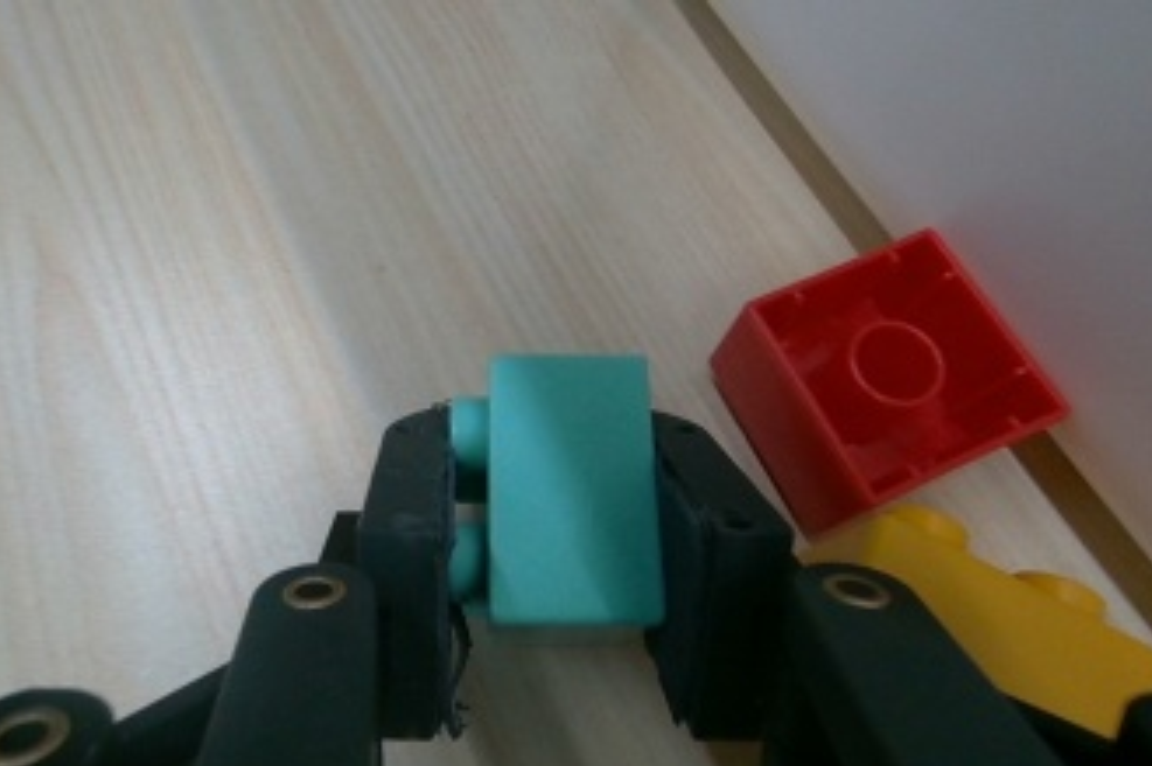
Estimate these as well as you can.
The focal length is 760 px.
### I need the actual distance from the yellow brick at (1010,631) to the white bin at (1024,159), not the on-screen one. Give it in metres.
0.061

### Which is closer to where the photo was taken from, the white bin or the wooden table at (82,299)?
white bin

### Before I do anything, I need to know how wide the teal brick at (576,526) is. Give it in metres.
0.019

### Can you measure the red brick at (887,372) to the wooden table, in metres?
0.129

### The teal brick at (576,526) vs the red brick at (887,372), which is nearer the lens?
teal brick

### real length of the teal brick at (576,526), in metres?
0.031

